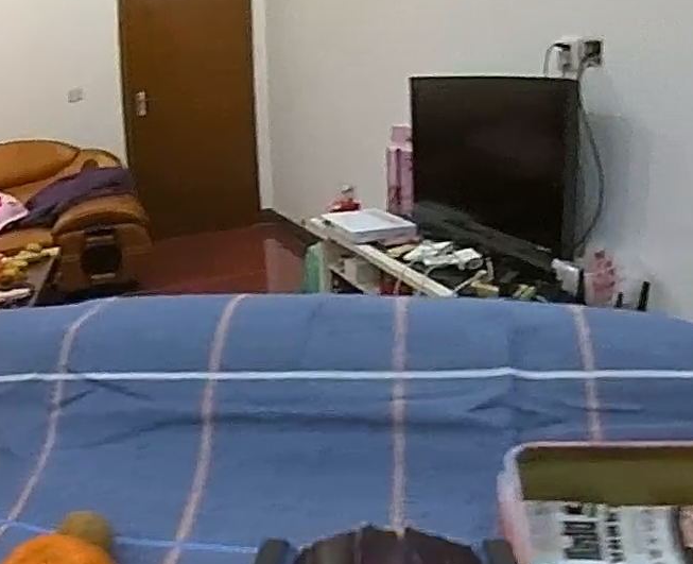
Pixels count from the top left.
* **the surface at column 245, row 169 depth value:** 14.6 ft.
* **proximity winner the surface at column 569, row 455 vs the surface at column 618, row 4:** The surface at column 569, row 455.
* **range the surface at column 245, row 169 to the surface at column 569, row 455:** 14.4 ft.
* **the surface at column 130, row 26 vs the surface at column 305, row 533 nearer:** The surface at column 305, row 533.
* **the surface at column 567, row 494 camera depth:** 0.8 ft.
* **lens-to-surface at column 168, row 64 distance:** 13.3 ft.
